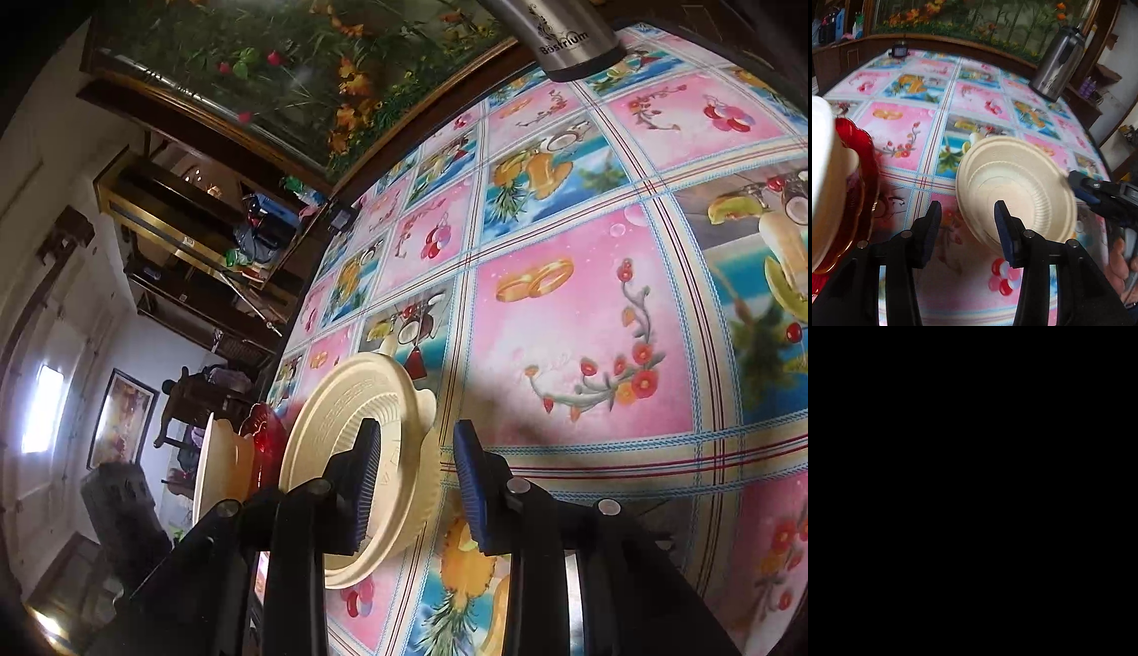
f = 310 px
point (224, 332) compared to the fruit-and-flower tablecloth located at (580, 314), nearer: The fruit-and-flower tablecloth located at (580, 314)
farther from camera (point (150, 385) vs point (605, 307)): Point (150, 385)
point (440, 304) depth (from camera): 236 mm
point (279, 143) depth value: 1226 mm
